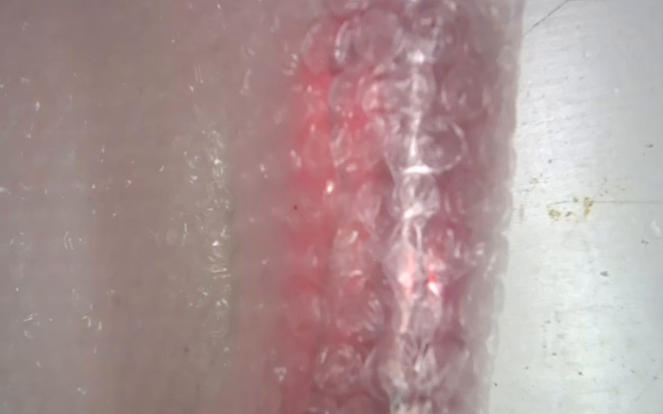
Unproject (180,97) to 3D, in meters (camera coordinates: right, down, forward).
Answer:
(-0.052, -0.035, 0.148)

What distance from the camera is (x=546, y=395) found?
12.0cm

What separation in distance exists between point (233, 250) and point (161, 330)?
0.037 m

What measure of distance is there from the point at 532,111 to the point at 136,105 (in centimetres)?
13.4

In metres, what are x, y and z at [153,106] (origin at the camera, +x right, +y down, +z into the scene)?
(-0.061, -0.032, 0.149)

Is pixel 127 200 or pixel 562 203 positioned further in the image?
pixel 127 200

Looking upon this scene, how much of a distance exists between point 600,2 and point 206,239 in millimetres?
147

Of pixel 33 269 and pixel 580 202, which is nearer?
pixel 580 202

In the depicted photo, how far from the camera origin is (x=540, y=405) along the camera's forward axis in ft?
0.393

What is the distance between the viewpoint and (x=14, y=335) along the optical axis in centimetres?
15.1

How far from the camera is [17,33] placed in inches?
6.32

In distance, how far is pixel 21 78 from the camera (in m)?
0.159

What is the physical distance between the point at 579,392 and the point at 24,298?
193 mm

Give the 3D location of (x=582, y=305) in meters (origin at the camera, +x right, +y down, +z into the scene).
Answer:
(0.079, 0.029, 0.121)

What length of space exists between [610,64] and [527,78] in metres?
0.026

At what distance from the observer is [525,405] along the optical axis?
121 millimetres

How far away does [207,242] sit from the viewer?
0.142 metres

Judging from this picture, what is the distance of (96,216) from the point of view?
0.489 feet

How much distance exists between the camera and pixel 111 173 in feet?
0.491

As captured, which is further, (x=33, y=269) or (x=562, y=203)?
(x=33, y=269)

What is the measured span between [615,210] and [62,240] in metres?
0.188
